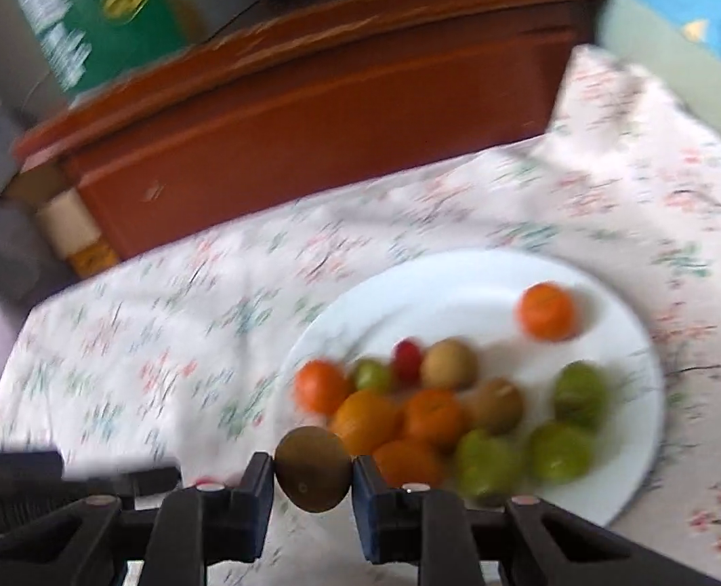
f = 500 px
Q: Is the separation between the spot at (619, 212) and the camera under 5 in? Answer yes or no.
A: No
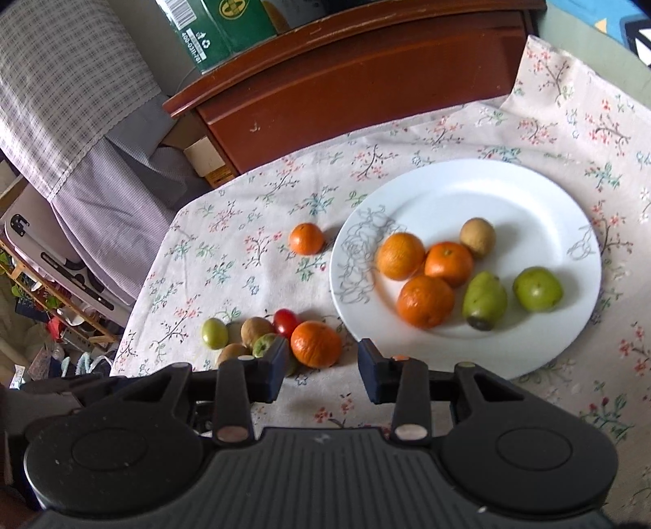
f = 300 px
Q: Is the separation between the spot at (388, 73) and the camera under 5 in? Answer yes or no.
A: No
